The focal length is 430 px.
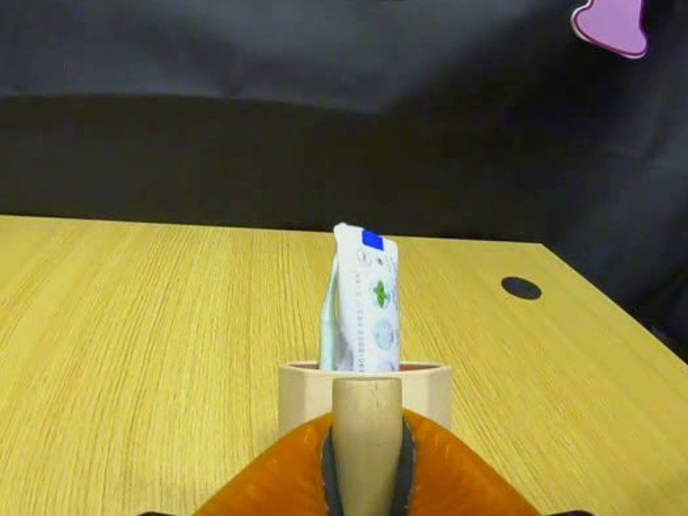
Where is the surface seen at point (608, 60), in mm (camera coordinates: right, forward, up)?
(378, 455, 327)

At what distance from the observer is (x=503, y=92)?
0.468 meters

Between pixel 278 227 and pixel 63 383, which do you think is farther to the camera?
pixel 278 227

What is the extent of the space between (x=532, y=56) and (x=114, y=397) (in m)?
0.619

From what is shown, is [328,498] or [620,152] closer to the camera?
[328,498]

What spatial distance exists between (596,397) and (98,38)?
0.700 metres

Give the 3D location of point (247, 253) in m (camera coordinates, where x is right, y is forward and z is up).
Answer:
(-0.118, 0.500, 0.006)

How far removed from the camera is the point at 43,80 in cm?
36.6

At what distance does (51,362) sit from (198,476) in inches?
7.05

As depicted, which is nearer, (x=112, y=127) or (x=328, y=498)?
(x=328, y=498)

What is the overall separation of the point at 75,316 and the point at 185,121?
27.3cm

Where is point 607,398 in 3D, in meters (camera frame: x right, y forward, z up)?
(0.261, 0.339, -0.163)

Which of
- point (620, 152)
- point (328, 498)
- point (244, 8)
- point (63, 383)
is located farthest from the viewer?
point (620, 152)

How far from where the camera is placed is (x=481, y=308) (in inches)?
18.11

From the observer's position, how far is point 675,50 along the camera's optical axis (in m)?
0.442

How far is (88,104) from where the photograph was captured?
1.314ft

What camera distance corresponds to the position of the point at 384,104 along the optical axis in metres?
0.460

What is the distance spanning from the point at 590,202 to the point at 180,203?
1.946 feet

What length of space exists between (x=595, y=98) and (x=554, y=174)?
14.7 centimetres

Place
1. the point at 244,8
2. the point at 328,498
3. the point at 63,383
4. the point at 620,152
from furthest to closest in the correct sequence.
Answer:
the point at 620,152 > the point at 244,8 > the point at 63,383 > the point at 328,498

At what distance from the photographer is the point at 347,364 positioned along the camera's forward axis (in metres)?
0.149

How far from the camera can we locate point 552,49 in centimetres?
44.1

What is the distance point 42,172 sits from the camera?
43.3 centimetres
